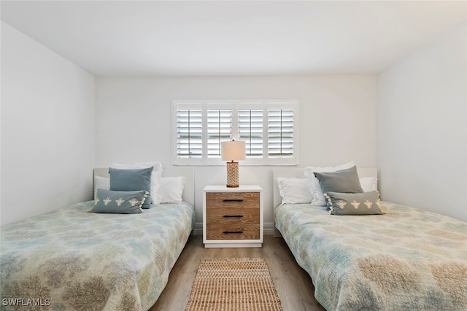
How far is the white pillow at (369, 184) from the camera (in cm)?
369.9
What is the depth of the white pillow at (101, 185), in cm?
370.5
